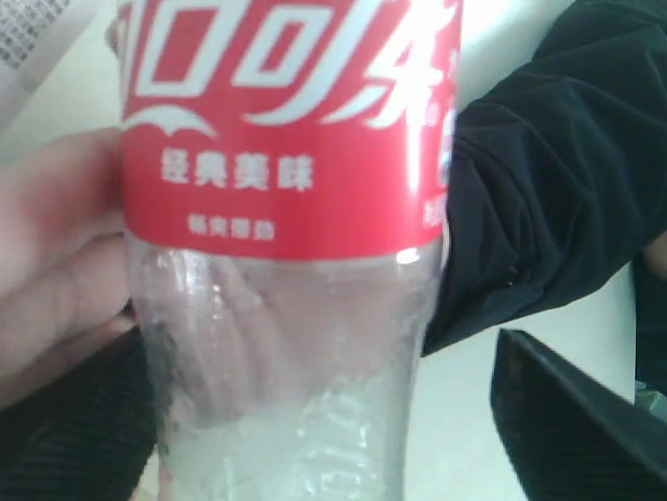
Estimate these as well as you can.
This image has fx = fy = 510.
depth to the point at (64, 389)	9cm
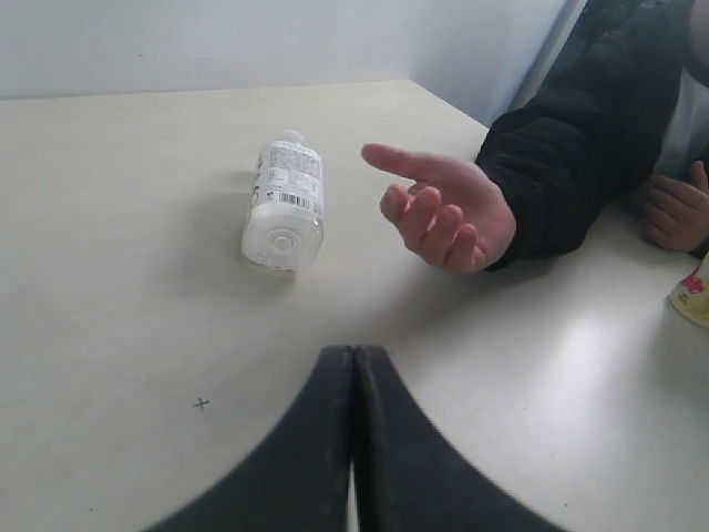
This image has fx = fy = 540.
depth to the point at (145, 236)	44cm
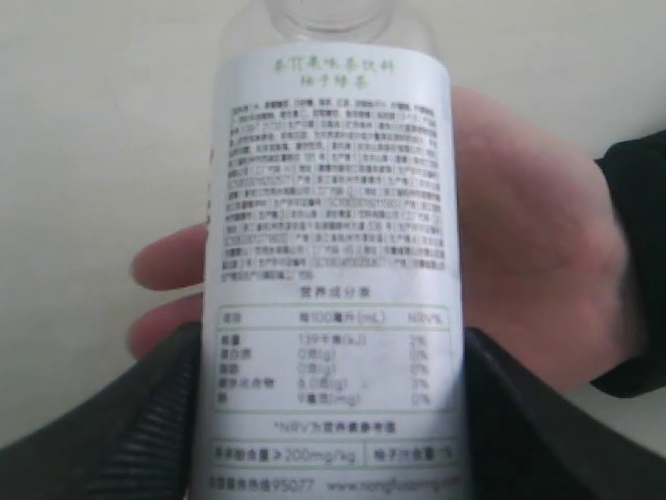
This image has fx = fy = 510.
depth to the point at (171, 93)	25cm
